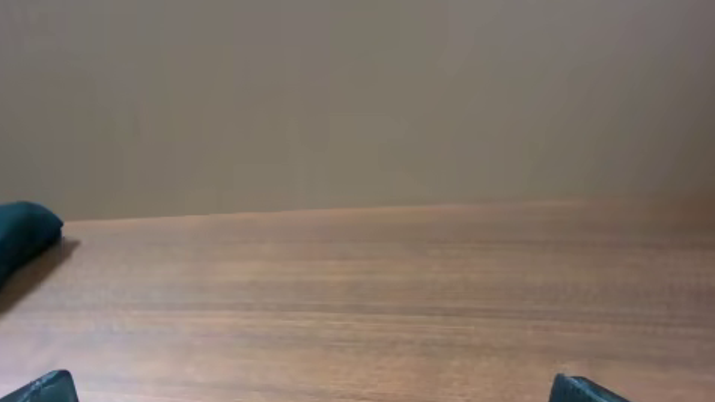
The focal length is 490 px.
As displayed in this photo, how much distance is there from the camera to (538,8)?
1.714 feet

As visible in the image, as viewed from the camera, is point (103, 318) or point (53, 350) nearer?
point (53, 350)

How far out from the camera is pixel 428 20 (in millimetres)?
543

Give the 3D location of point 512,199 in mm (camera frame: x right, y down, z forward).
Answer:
(187, -1, 607)

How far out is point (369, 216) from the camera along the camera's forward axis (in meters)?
0.617

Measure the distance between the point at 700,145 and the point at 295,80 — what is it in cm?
45.7

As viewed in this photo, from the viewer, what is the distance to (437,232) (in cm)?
55.2

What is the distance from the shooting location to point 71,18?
0.610 m

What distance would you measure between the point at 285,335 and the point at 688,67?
0.486m

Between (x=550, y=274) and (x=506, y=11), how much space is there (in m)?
0.277

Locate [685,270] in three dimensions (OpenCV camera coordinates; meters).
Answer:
(0.281, 0.060, 0.433)

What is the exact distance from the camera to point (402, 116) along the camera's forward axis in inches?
23.29

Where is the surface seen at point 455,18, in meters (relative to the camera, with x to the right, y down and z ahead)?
(0.104, -0.195, 0.539)

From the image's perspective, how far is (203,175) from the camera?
670mm

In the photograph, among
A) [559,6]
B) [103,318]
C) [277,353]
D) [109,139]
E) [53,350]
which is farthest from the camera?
[109,139]

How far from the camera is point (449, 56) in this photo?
0.556 metres

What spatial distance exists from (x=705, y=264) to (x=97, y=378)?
0.530 m

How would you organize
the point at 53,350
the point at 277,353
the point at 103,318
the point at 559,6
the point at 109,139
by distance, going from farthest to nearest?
the point at 109,139, the point at 559,6, the point at 103,318, the point at 53,350, the point at 277,353

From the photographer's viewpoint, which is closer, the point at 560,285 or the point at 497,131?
the point at 560,285

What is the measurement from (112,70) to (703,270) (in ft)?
2.263

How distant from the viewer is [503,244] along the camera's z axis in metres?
0.510

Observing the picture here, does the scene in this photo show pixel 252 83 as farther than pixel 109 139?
No

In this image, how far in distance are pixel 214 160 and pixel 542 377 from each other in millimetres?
486
